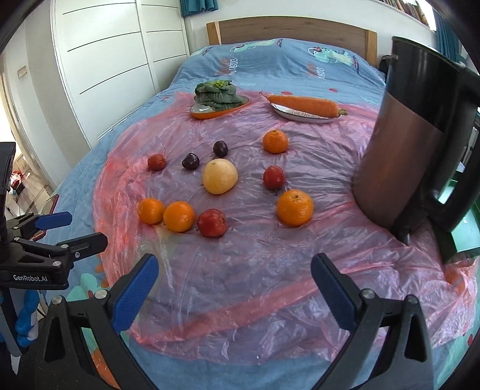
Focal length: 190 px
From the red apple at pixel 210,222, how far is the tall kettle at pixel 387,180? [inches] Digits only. 8.6
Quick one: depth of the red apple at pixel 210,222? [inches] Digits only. 8.1
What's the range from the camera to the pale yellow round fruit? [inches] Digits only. 9.8
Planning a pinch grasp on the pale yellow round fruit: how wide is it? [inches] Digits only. 2.0
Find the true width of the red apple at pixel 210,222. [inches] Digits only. 1.3
